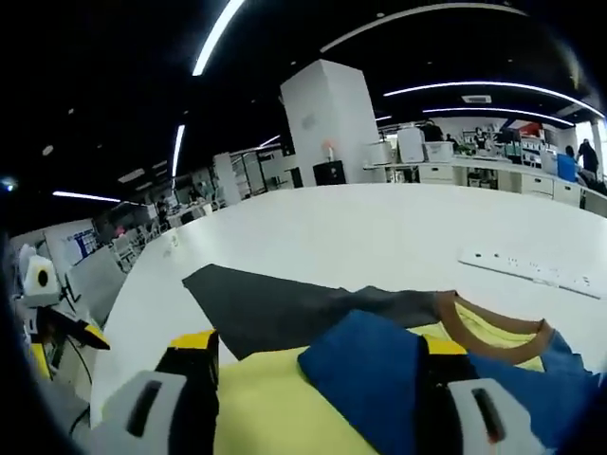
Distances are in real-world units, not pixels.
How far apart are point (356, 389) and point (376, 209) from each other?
0.487 m

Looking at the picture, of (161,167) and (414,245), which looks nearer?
(414,245)

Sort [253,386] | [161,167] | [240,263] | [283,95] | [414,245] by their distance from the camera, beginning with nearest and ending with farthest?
[253,386] < [414,245] < [240,263] < [283,95] < [161,167]

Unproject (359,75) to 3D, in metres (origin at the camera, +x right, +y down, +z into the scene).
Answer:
(0.667, -2.432, 2.097)

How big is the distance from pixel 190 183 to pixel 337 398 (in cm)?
630.0

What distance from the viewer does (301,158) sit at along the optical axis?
290.7 centimetres

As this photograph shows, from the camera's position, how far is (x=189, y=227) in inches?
40.03

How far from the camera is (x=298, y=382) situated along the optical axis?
0.436ft

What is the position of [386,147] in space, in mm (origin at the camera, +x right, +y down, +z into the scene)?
(797, -1046, 1923)

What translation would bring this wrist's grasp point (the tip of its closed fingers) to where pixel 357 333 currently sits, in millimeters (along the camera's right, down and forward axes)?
(27, 26, 35)

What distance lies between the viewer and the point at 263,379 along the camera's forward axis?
0.138 metres

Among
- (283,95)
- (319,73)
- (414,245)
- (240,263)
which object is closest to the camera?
(414,245)

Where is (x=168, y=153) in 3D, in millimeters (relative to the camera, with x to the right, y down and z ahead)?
(-3853, -2368, 3861)

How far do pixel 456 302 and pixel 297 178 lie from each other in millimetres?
3313

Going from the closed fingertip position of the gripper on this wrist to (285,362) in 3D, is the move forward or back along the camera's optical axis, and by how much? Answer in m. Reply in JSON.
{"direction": "forward", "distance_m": 0.025}

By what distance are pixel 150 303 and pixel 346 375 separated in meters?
0.389

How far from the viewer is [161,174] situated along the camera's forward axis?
14.746 ft

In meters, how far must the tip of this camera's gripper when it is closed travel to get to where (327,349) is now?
0.042

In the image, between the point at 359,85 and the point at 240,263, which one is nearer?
the point at 240,263

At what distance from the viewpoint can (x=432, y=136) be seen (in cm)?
247.0

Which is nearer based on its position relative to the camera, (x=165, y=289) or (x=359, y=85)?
(x=165, y=289)

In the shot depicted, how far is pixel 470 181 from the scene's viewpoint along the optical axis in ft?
9.627

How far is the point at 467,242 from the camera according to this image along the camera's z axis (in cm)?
27.1

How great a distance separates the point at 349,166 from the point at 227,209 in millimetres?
1605

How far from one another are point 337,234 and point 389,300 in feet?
0.794

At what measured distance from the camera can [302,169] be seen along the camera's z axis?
2965 millimetres

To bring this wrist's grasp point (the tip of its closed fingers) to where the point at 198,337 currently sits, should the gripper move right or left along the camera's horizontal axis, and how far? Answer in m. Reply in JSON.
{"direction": "left", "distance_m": 0.069}
